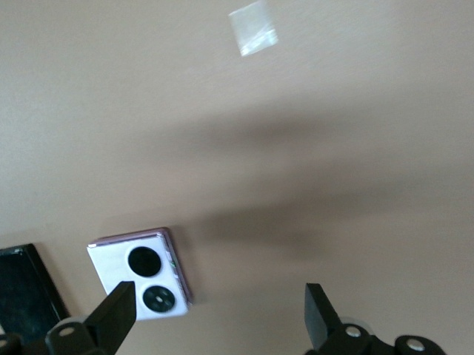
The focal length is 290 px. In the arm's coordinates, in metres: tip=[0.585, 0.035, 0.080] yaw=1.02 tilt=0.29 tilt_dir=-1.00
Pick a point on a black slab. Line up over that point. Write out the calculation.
Black slab: at (27, 285)
Where the gripper would land: (239, 219)
Offset right in the image ~ -0.213 m
Offset up in the image ~ -0.076 m
Image right, in the arm's axes = (cos(yaw), sin(yaw)) = (cos(1.02), sin(1.02)) = (0.523, 0.852)
Image up, in the arm's axes = (-sin(yaw), cos(yaw)) = (-0.852, 0.523)
Move = offset right * image right + offset up * image up = -0.213 * (0.523, 0.852) + (-0.076) * (-0.852, 0.523) = (-0.047, -0.221) m
New position = tip + move = (0.585, 0.035) + (-0.047, -0.221) = (0.538, -0.186) m
Distance to move = sqrt((-0.047)**2 + (-0.221)**2) = 0.226 m
Already lined up (within 0.02 m)? 0.226 >= 0.02, so no
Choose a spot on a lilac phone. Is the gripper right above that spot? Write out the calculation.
Lilac phone: at (142, 274)
Where the gripper would land: (239, 219)
Offset right in the image ~ -0.087 m
Offset up in the image ~ -0.050 m
Image right, in the arm's axes = (cos(yaw), sin(yaw)) = (cos(1.02), sin(1.02)) = (0.523, 0.852)
Image up, in the arm's axes = (-sin(yaw), cos(yaw)) = (-0.852, 0.523)
Move = offset right * image right + offset up * image up = -0.087 * (0.523, 0.852) + (-0.050) * (-0.852, 0.523) = (-0.003, -0.100) m
New position = tip + move = (0.585, 0.035) + (-0.003, -0.100) = (0.582, -0.065) m
Distance to move = sqrt((-0.003)**2 + (-0.100)**2) = 0.100 m
Lined up (within 0.02 m)? 0.100 >= 0.02, so no
